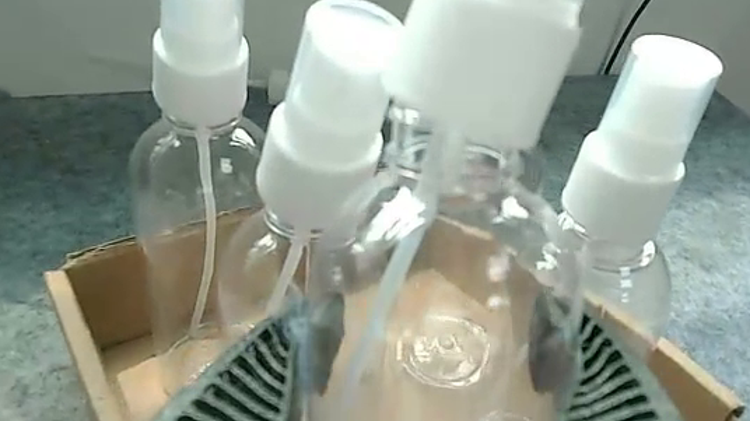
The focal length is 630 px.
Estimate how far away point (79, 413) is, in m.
0.200
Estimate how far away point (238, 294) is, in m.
0.139
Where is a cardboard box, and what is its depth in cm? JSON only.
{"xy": [97, 293], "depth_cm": 20.8}
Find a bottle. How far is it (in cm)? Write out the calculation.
Location: (628, 171)
Edges: (604, 309), (663, 35)
Span in pixels = √((663 − 604)² + (309 − 35)²) = 280 px
True span ≈ 6.2 cm
Distance from the camera = focal length × true span ÷ span in pixels = 630 × 6.2 ÷ 280 = 13.9 cm
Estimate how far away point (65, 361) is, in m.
0.215
